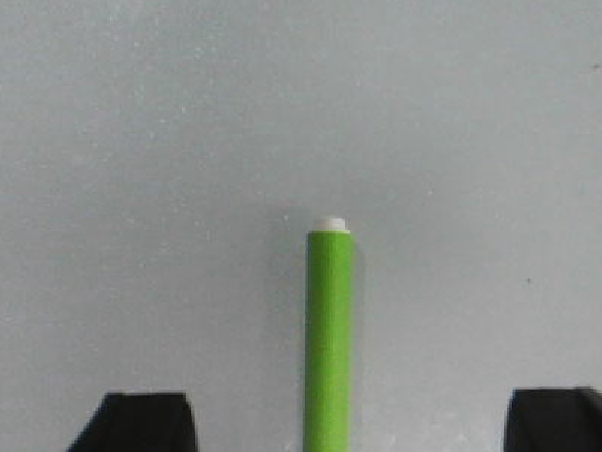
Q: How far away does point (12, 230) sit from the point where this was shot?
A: From the lens, point (12, 230) is about 273 mm away.
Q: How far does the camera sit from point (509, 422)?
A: The z-distance from the camera to point (509, 422) is 107 mm.
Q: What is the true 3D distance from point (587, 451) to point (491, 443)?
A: The real-world distance between point (587, 451) and point (491, 443) is approximately 172 mm.
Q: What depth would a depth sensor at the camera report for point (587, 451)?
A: Point (587, 451) sits 93 mm from the camera.
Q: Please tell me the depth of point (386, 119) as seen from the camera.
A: The z-distance from the camera to point (386, 119) is 269 mm.
